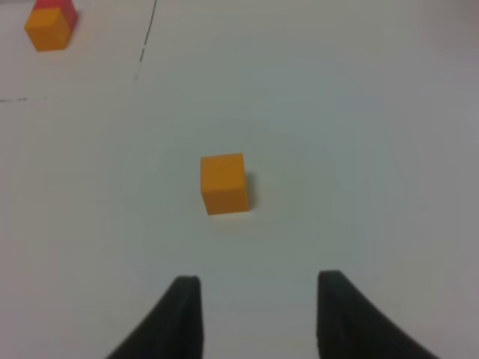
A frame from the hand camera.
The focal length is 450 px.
- How far do the fingertips need to slide left or right to match up with the orange cube? Report lengths in cm.
- Looks like 1.6 cm left.
- Question for the scene: gripper goes 45 cm ahead in its facing direction — is the orange cube still beyond it? Yes or no?
- no
